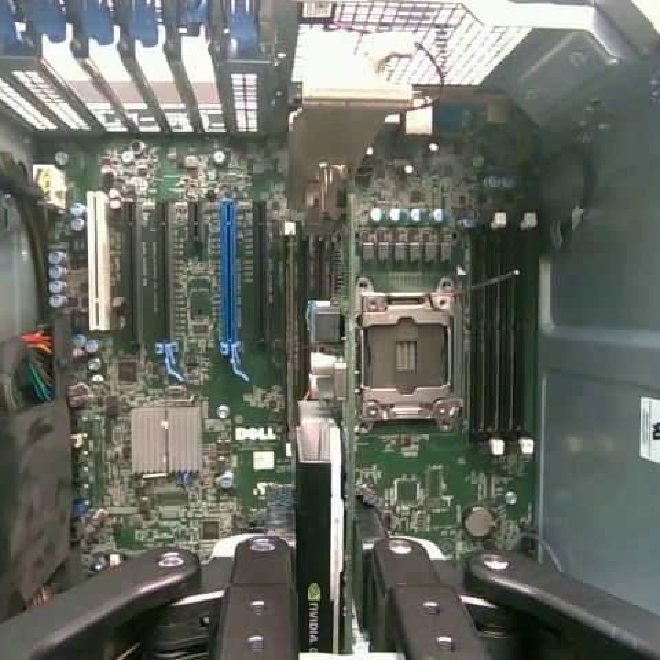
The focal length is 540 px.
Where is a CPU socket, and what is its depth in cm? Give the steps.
Location: (411, 333)
Edges: (408, 293), (411, 419)
Size in pixels = sqrt((411 - 408)^2 + (419 - 293)^2) = 126 px
Physical size: about 8.3 cm
Distance from the camera = focal length * physical size / size in pixels = 540 * 8.3 / 126 = 35.6 cm
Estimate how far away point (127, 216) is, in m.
0.34
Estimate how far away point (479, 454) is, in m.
0.37
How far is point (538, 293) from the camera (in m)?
0.36
